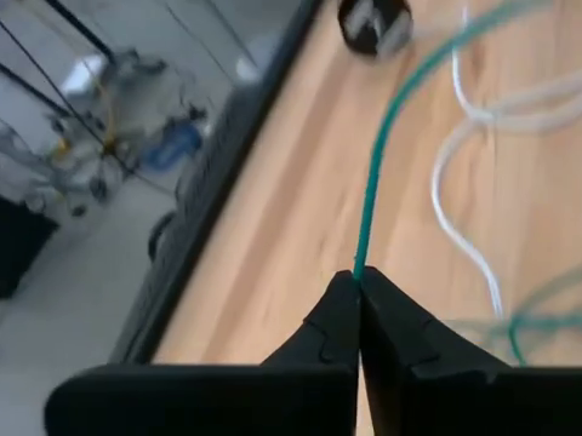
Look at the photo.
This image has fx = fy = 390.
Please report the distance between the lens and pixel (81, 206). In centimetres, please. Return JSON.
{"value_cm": 217.3}

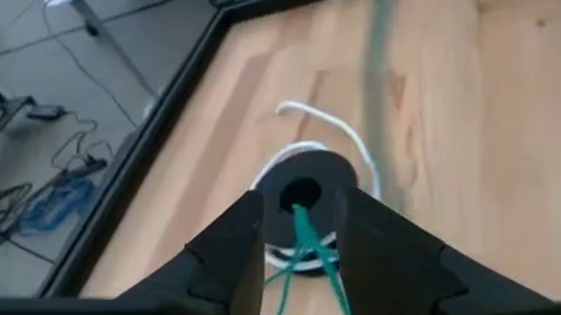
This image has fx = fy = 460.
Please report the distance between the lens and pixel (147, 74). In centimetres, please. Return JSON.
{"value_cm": 230.1}

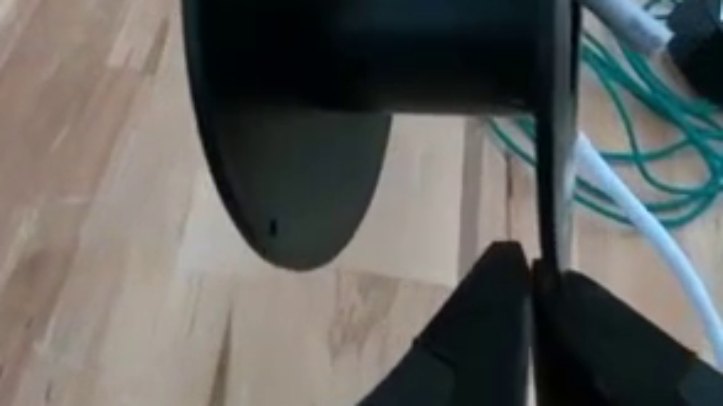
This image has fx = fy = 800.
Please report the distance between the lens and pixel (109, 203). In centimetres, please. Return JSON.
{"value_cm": 26.4}

